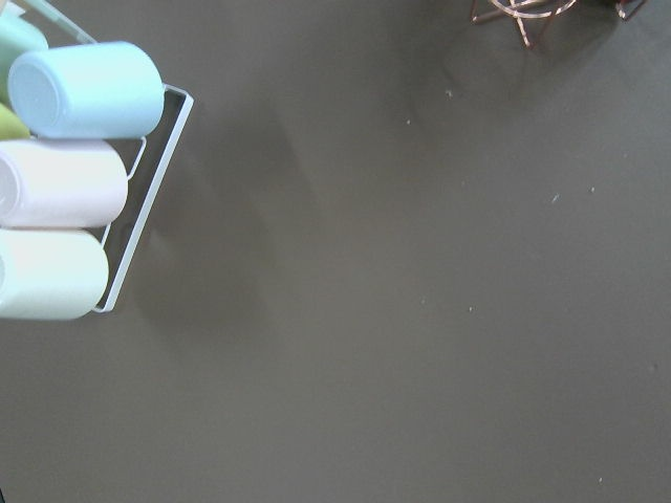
Depth reading at the surface at (302, 461)? No need to be exact. Close to 44 cm.
So how far away from us is the surface at (408, 352) in this picture? No need to be exact. Approximately 44 cm.
quick q: the surface at (600, 292) under 60 cm from the cam? yes
